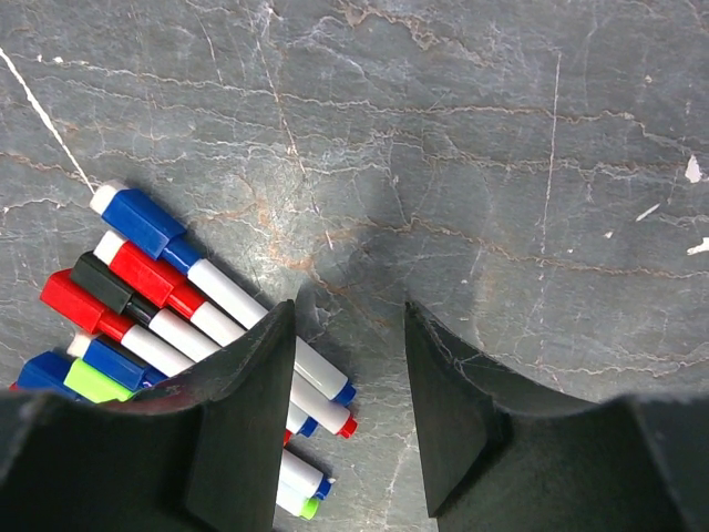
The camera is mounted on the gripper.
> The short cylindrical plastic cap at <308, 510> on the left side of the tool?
yes
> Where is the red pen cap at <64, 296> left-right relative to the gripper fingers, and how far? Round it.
I'd say 4 inches left.
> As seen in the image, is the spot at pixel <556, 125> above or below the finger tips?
In the image, the spot at pixel <556, 125> is above the finger tips.
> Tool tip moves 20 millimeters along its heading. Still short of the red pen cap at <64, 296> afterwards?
no
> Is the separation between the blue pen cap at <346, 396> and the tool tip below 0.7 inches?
no
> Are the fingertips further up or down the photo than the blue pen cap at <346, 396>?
In the photo, the fingertips appear further up.
